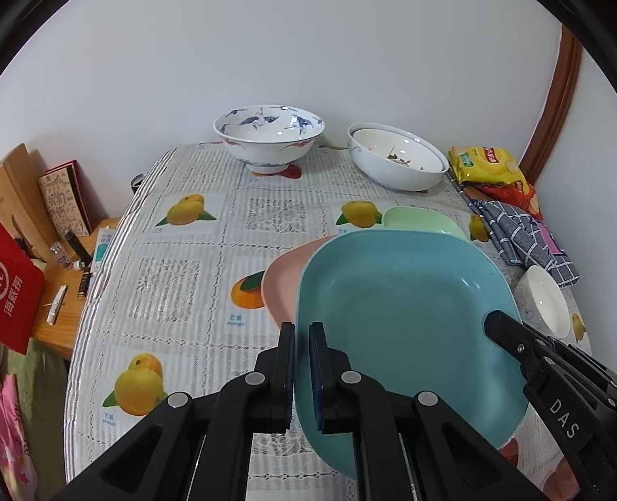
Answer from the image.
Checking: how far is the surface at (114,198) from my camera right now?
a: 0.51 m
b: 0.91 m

a: 0.51 m

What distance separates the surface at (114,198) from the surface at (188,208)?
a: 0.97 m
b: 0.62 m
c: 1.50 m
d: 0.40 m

d: 0.40 m

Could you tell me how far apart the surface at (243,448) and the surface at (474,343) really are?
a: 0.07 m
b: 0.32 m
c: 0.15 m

c: 0.15 m

